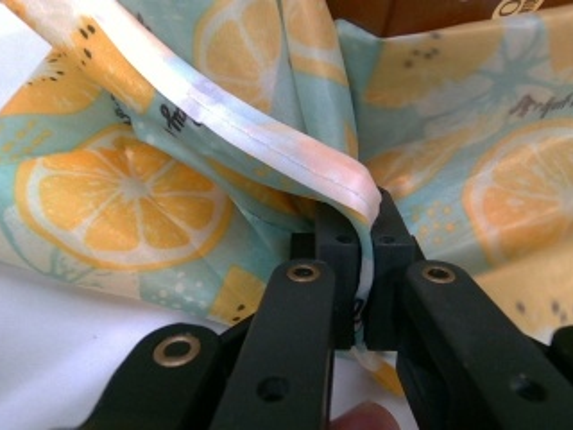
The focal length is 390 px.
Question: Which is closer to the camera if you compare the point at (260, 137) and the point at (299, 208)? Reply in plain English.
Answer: That would be the point at (260, 137).

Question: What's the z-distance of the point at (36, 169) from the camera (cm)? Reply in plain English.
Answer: I'd estimate 9.9 cm.

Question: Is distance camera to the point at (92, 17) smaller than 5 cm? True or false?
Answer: false

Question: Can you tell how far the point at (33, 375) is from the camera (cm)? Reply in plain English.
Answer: Looks like 9.5 cm.

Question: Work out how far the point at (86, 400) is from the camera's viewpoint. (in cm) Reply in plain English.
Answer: Estimated at 9.3 cm.

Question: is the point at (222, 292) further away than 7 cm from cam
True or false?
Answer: true

